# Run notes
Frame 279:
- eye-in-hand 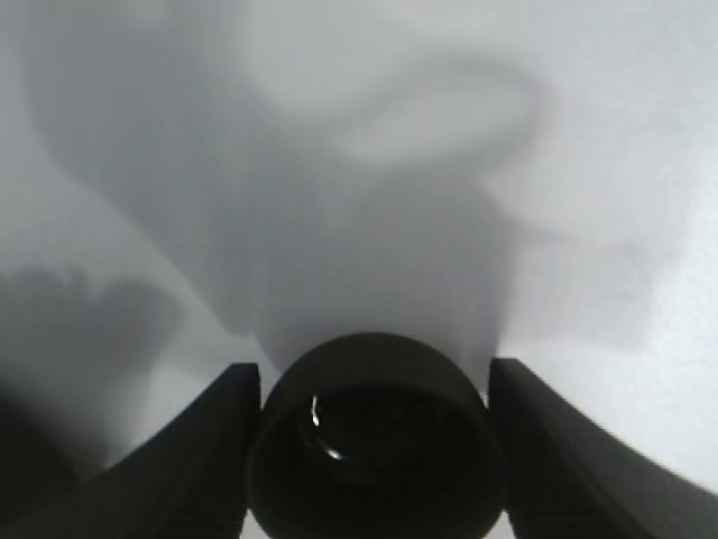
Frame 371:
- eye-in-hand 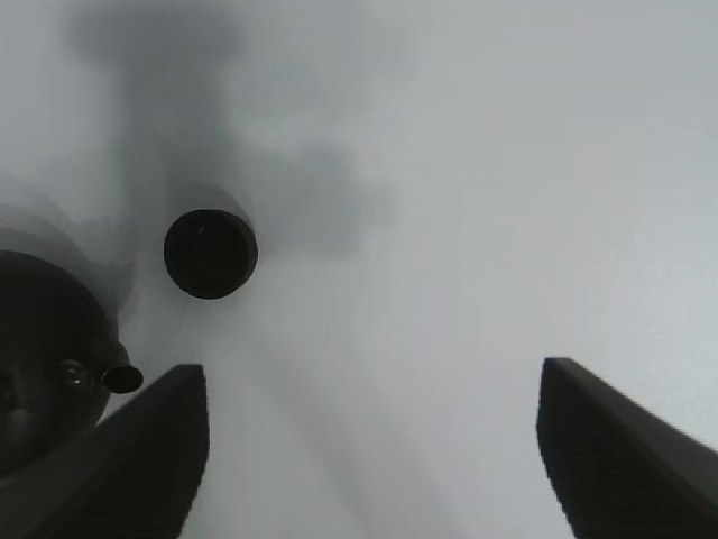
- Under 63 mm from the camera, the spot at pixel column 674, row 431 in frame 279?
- no
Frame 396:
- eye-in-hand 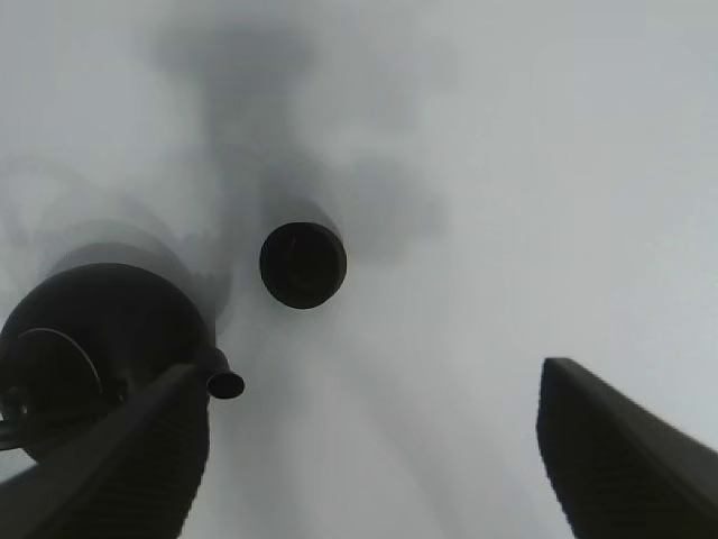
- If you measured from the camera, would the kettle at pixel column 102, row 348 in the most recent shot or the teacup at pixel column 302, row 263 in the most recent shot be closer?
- The kettle, it seems.
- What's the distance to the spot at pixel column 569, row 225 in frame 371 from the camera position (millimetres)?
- Roughly 303 mm from the viewpoint.
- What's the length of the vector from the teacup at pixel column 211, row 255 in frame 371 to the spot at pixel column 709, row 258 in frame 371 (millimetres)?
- About 264 mm.
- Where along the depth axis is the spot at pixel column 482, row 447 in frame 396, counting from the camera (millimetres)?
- 327 mm or so.
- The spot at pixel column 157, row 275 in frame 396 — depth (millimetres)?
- Around 335 mm.
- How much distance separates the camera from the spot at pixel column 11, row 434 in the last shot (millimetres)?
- It's roughly 228 mm from the lens.
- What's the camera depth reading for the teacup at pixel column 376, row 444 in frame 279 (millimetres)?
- Maybe 138 mm.
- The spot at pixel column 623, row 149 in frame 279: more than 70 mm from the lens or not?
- yes
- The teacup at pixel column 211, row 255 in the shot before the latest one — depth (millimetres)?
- Roughly 313 mm.
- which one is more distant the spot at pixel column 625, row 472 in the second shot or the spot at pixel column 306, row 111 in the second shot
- The spot at pixel column 306, row 111 in the second shot.
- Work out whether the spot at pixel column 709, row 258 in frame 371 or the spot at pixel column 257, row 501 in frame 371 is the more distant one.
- The spot at pixel column 257, row 501 in frame 371 is further away.
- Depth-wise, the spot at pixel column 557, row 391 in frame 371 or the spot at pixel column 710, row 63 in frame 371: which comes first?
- Looks like the spot at pixel column 557, row 391 in frame 371.
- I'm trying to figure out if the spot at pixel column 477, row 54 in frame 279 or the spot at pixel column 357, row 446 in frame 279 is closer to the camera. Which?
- It looks like the spot at pixel column 477, row 54 in frame 279 is nearer.
